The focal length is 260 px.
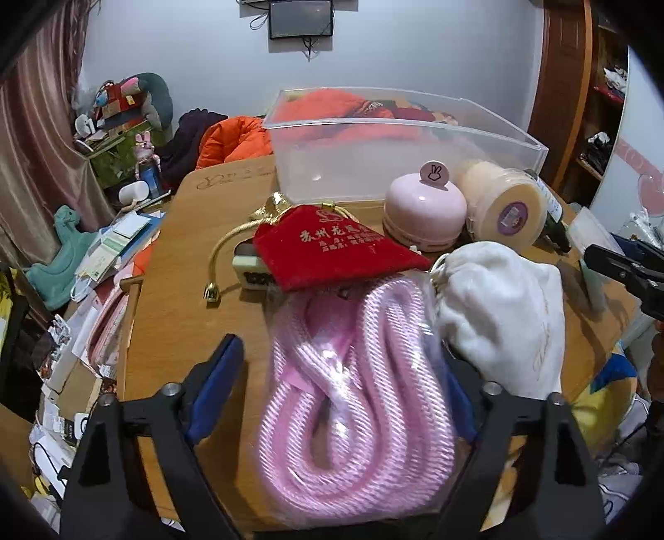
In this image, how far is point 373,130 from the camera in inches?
6.04

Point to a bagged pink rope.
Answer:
(357,395)

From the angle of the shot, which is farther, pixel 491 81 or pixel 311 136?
pixel 491 81

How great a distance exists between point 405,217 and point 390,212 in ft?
0.05

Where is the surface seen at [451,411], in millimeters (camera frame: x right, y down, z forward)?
(42, 50, 72)

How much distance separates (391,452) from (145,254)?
0.47 m

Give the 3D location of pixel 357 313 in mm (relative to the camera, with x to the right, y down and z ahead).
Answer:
(10, 18, 102)

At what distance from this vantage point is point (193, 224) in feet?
0.64

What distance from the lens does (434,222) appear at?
0.15 metres

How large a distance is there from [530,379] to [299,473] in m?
0.10

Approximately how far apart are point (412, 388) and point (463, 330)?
3.6cm

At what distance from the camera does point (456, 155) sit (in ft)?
0.56

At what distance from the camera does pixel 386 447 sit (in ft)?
0.23

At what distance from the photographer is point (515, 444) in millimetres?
82

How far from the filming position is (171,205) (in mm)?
218

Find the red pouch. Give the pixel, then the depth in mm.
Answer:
(332, 254), 105 mm

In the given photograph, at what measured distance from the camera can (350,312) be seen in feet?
0.35

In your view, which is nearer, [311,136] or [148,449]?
[148,449]

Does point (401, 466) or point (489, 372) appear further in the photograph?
point (489, 372)
